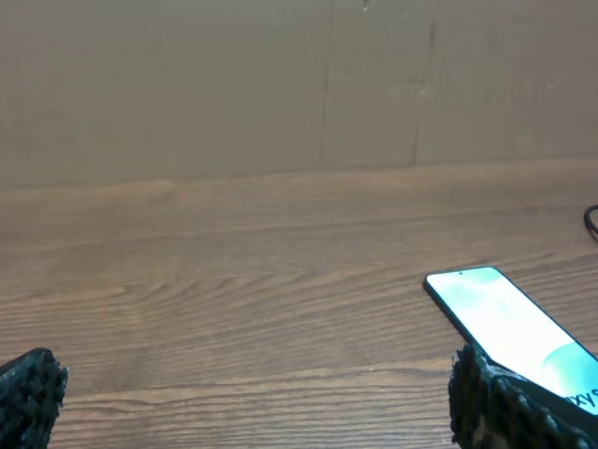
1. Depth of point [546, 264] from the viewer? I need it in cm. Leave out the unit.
43.7
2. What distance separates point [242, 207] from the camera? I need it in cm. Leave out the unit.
52.9
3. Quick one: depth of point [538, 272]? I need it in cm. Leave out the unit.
42.3
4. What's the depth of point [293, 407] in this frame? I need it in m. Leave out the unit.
0.278
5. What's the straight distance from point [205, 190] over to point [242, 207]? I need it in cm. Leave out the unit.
7.4
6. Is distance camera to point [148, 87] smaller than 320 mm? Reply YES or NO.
NO.
